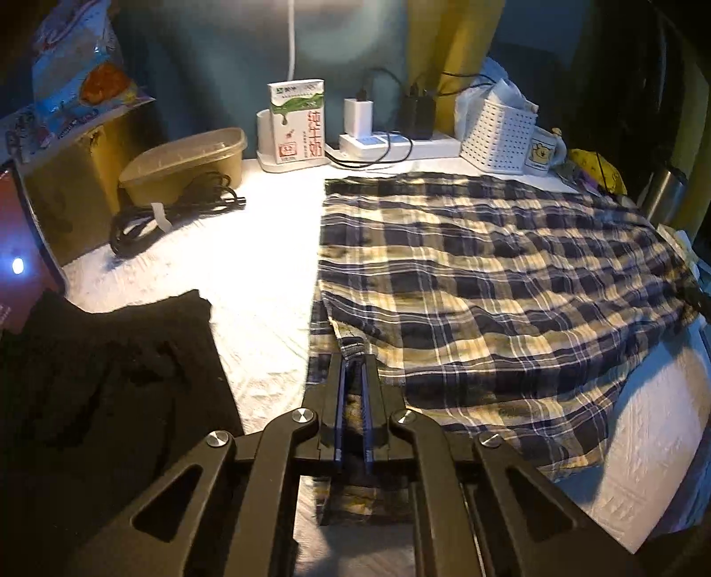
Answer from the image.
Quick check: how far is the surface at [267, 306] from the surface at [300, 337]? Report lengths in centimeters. 3.5 cm
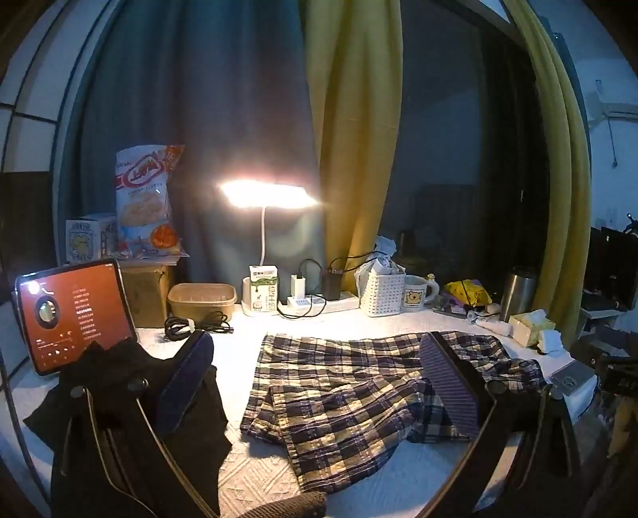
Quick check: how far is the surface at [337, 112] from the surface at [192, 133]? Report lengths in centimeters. 35.6 cm
